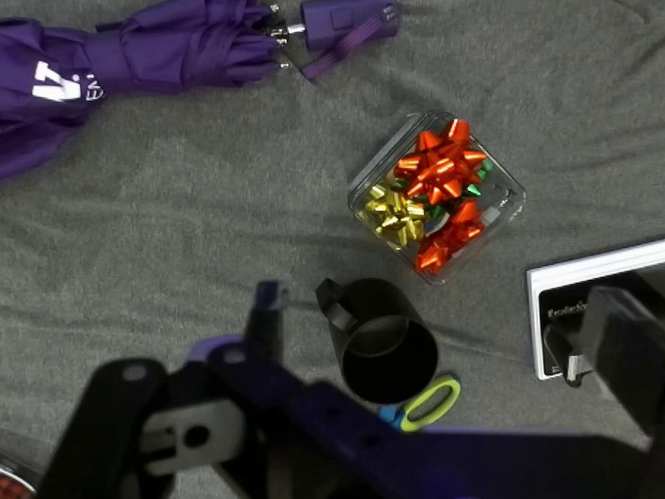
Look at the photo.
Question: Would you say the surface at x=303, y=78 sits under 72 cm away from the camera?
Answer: yep

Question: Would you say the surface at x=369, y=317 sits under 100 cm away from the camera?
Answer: yep

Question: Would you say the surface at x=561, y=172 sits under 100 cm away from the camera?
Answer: yep

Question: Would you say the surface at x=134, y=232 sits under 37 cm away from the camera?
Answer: nope

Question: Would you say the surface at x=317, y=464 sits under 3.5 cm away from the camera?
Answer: nope

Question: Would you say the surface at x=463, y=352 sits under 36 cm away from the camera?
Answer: nope

